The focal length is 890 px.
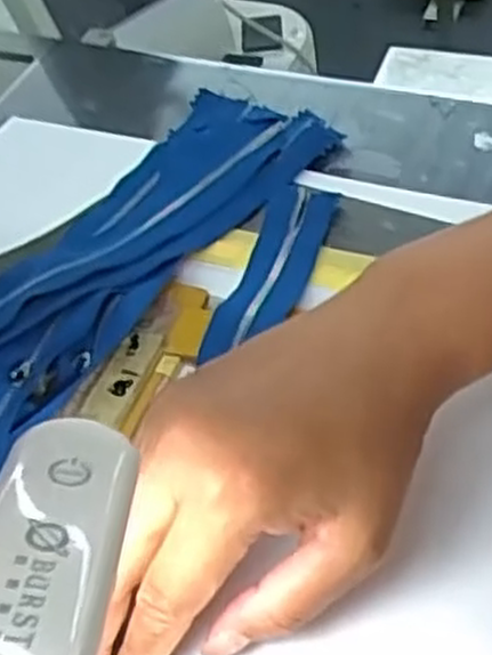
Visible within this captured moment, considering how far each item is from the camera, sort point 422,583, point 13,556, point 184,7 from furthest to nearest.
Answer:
point 184,7, point 422,583, point 13,556

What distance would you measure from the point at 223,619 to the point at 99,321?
0.15m

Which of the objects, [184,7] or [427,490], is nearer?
[427,490]

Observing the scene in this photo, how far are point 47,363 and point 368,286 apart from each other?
0.485ft

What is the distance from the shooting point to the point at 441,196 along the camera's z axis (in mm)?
436

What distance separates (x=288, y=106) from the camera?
497 millimetres

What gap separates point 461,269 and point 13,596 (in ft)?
0.63

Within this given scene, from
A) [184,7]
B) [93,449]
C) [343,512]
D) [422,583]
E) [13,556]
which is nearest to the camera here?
[13,556]

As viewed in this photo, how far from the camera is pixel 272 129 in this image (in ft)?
1.57

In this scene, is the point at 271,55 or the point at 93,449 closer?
the point at 93,449

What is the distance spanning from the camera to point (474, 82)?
93.6 cm

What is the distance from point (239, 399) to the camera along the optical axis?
276 millimetres

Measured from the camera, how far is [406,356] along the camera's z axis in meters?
0.29

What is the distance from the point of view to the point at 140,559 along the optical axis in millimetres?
274

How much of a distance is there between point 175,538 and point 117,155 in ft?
0.93

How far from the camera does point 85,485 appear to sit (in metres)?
0.20

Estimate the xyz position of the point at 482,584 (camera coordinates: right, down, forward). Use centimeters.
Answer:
(8.6, 9.3, 31.3)

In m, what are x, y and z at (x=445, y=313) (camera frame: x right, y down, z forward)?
(0.068, -0.005, 0.293)

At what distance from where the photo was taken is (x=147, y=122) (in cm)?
58.8

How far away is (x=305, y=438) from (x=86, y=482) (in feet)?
0.28

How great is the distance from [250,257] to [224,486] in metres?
0.19

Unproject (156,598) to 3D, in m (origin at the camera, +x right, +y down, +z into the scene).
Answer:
(-0.026, 0.081, 0.269)

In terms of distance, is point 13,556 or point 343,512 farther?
point 343,512
